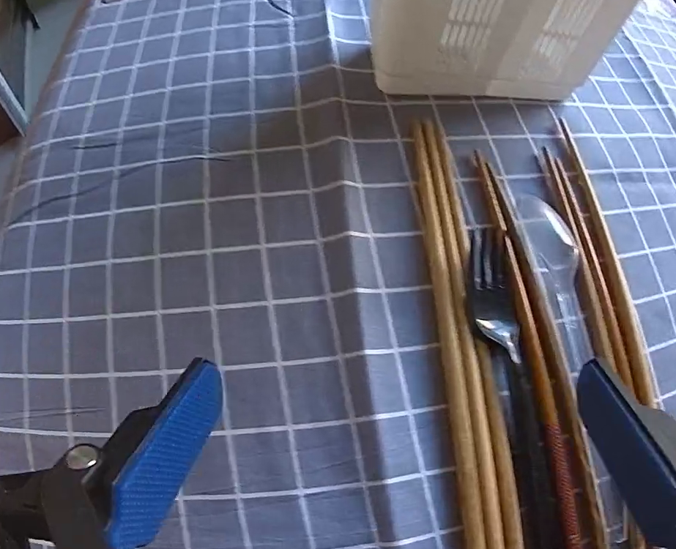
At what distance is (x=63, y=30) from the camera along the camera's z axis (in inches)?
48.62

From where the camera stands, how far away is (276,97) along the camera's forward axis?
0.241m

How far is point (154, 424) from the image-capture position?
0.080 metres

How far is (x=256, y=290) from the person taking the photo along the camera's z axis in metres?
0.201

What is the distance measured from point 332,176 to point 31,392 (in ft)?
0.619

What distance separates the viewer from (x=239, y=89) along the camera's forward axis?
24.3cm

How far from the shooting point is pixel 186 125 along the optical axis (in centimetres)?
23.3

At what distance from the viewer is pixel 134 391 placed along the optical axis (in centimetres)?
18.2

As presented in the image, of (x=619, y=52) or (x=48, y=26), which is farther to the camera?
(x=48, y=26)

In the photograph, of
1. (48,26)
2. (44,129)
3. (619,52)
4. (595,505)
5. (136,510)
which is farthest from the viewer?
(48,26)

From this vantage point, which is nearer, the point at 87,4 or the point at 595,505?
the point at 595,505

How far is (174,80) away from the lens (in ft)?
0.804

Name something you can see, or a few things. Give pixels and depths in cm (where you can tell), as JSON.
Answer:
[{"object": "clear plastic spoon", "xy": [552, 238]}, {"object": "black fork", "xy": [494, 304], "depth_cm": 19.7}, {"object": "table", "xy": [226, 217], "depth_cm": 21.3}]

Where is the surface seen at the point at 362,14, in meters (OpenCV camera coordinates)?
(0.013, -0.176, 0.271)

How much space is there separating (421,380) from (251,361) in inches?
2.88

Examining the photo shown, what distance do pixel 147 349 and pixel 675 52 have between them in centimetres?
47.3

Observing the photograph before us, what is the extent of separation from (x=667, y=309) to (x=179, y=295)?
256mm

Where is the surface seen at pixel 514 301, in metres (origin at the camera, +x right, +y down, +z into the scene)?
(0.082, 0.014, 0.200)
